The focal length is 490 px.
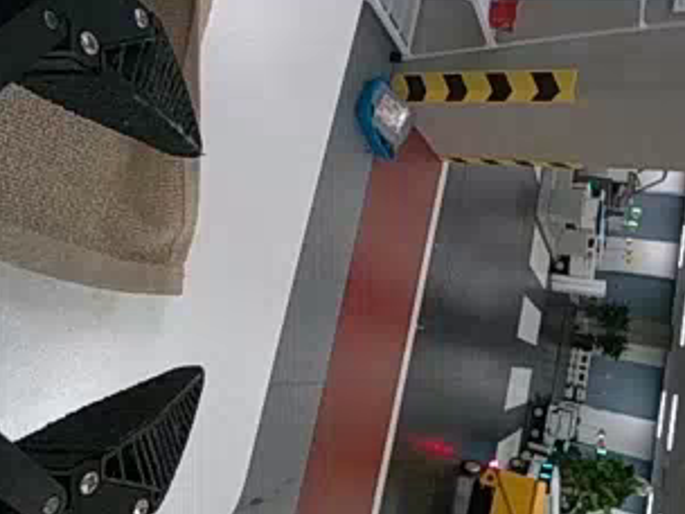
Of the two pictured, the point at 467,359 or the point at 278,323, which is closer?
the point at 278,323

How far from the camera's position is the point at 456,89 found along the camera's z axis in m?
2.074

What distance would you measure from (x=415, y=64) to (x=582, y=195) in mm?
5062

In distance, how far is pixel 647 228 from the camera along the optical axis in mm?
12875

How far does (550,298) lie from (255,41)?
9188 millimetres

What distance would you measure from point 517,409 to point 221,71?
24.491 feet

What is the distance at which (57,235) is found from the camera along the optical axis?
0.790ft

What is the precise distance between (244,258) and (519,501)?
4461mm

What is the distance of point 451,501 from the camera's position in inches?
166.90

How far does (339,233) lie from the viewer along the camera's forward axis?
1.997 m

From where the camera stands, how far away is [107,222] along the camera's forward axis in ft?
0.849

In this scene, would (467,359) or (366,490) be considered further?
(467,359)

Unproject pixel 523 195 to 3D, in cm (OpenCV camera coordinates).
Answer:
(207.6, -70.9, 542.7)

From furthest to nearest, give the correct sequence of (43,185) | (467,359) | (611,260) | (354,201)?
(611,260) > (467,359) > (354,201) > (43,185)

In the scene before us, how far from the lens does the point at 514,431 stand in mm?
7045

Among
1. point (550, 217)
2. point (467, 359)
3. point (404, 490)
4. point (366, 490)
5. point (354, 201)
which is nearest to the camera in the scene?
point (354, 201)

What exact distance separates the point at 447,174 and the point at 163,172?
9.589 feet

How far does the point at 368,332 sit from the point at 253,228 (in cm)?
204.9

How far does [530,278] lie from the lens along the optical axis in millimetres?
6438

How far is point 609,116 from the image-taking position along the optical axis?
1920 mm

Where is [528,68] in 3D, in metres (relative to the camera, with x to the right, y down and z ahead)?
(0.749, -0.759, 1.906)

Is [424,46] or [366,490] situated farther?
[366,490]

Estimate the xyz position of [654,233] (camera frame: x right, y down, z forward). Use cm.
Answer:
(865.9, -66.0, 1277.7)
